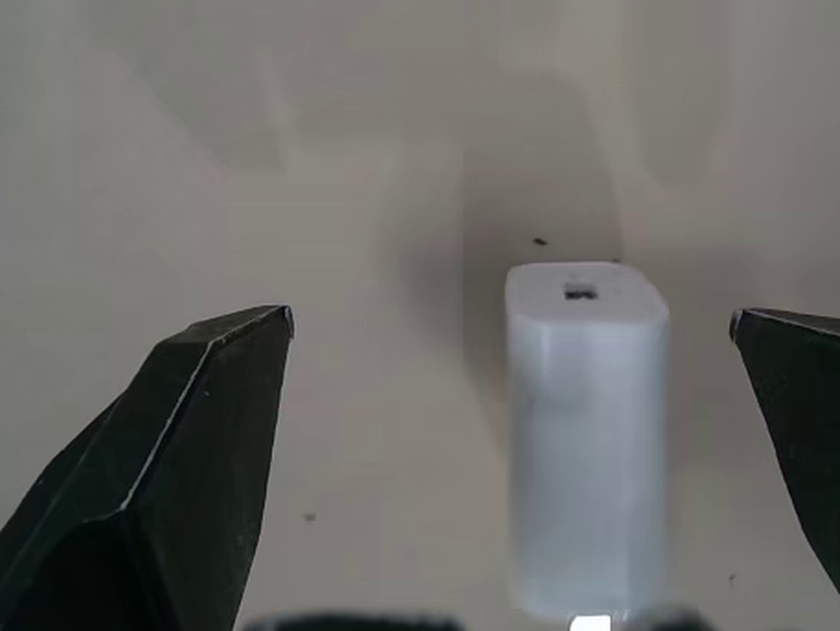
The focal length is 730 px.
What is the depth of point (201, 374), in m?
0.072
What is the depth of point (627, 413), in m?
0.107
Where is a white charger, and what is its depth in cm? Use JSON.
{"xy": [589, 438], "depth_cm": 10.7}
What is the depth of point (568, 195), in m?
0.135
